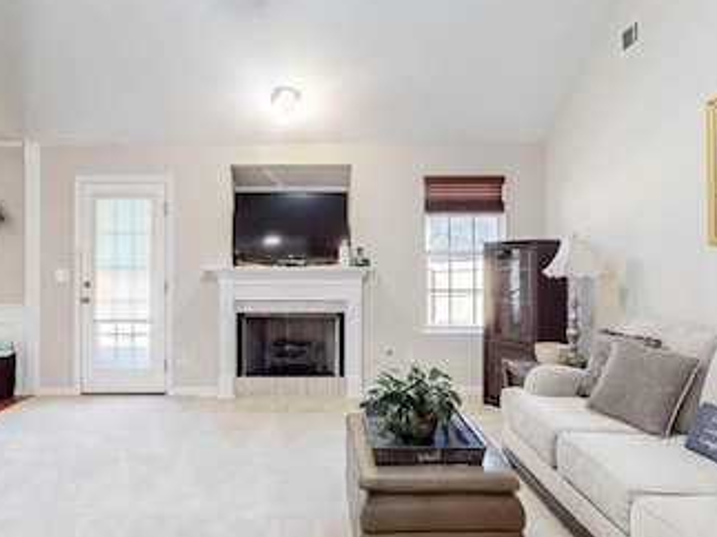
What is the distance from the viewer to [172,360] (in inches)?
238

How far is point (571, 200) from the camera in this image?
19.6ft

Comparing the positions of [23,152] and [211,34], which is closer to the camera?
[211,34]

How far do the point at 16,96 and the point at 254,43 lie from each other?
220 centimetres

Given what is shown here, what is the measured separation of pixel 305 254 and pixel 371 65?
187 centimetres

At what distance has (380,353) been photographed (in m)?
6.32

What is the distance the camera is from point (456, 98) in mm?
5840

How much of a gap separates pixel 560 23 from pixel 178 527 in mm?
4457

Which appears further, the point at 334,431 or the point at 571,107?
the point at 571,107

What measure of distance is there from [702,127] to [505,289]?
2.27 metres

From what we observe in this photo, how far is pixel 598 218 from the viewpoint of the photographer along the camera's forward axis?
215 inches

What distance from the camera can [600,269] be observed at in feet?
16.7

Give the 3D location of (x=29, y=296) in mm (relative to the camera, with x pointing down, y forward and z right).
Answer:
(266, 5841, -3155)

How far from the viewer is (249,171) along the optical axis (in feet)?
20.4

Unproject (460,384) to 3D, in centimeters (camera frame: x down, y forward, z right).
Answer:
(111, 647, 94)

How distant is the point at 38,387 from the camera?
5.86m

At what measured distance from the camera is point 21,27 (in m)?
4.63

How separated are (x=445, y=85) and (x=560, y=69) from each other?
937mm

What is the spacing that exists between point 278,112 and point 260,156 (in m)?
0.65

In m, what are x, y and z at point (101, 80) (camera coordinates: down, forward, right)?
(-1.61, 5.24, -2.21)

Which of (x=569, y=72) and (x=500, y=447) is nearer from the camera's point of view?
(x=500, y=447)
